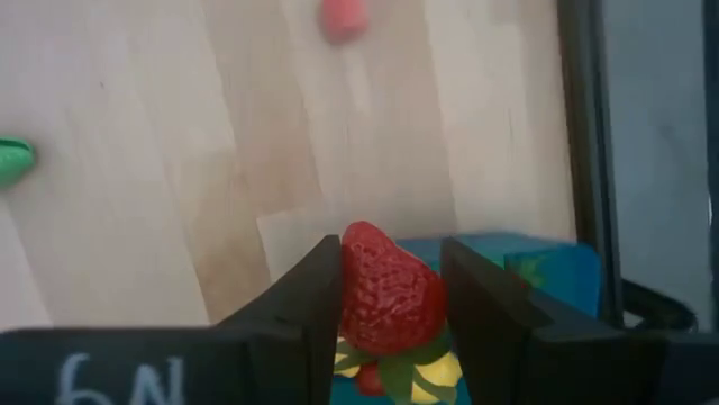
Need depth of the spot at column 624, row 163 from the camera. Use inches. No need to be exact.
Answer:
I'd estimate 15 inches.
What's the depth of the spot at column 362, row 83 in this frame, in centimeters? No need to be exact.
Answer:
It's about 25 centimeters away.
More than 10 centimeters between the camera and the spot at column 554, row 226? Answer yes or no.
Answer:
yes
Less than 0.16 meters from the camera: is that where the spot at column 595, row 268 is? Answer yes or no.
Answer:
no
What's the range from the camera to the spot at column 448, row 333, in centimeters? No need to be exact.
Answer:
10 centimeters from the camera.
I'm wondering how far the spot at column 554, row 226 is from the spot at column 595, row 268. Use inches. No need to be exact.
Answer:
About 3 inches.
